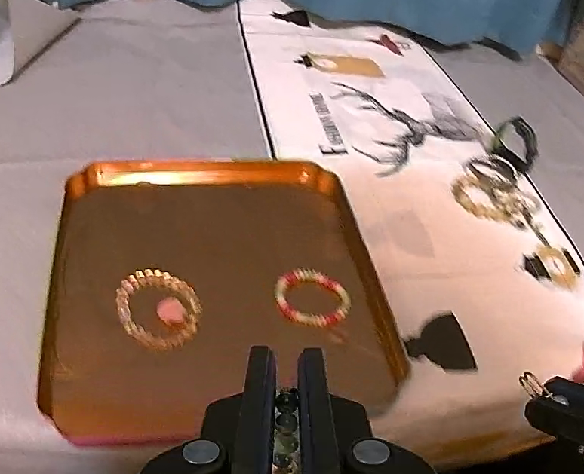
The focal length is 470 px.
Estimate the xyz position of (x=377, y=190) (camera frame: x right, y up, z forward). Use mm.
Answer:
(86, 47, 462)

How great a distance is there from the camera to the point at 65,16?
1.938 feet

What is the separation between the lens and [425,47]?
2.494 ft

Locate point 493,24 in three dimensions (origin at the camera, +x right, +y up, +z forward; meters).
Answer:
(0.390, 0.410, 0.769)

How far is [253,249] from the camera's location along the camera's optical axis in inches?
15.10

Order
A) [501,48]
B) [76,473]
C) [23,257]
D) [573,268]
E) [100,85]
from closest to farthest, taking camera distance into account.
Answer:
[76,473] → [23,257] → [573,268] → [100,85] → [501,48]

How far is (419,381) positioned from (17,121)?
49.0 centimetres

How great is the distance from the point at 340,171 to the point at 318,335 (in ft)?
0.647

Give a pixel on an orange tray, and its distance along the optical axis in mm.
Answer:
(80,332), 306 mm

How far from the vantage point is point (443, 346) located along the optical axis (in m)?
0.347

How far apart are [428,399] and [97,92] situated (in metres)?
0.487

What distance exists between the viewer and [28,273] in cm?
32.9

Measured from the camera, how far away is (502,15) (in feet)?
2.461

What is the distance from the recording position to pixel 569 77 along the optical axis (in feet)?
2.688

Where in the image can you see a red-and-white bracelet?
(285, 300)

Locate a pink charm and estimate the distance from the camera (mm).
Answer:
(170,311), 329 mm

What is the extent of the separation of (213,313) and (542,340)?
287 mm

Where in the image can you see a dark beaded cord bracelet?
(287, 423)

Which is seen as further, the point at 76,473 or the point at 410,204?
the point at 410,204

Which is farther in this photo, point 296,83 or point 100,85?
point 296,83

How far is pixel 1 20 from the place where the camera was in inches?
20.19
